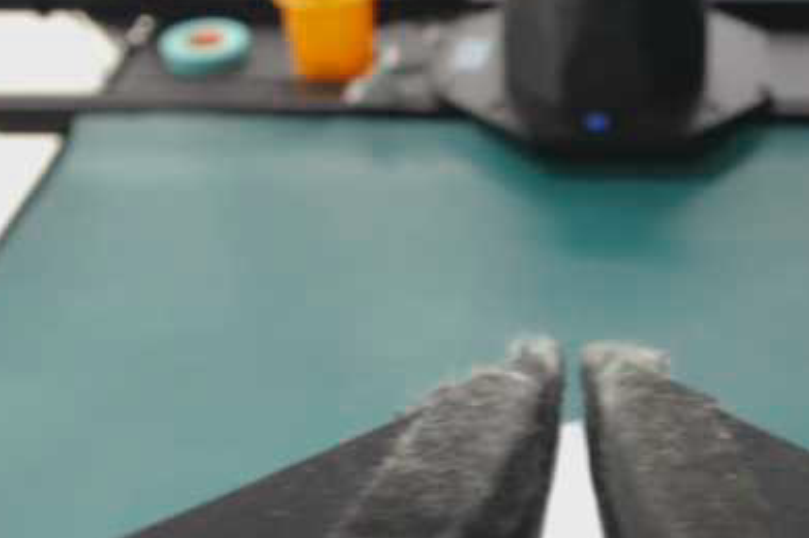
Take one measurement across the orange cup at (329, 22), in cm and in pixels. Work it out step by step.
Physical size ~ 5.9 cm
Opposite edges: (282, 22), (373, 22)
Size in pixels = 373 - 282 = 91 px
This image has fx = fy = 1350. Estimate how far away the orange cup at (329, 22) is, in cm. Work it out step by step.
Distance from the camera = focal length * physical size / size in pixels = 1350 * 5.9 / 91 = 87.5 cm
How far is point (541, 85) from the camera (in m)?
0.811
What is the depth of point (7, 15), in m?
1.029
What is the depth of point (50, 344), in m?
0.642
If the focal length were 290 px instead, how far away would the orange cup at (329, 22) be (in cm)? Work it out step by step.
Distance from the camera = focal length * physical size / size in pixels = 290 * 5.9 / 91 = 18.8 cm
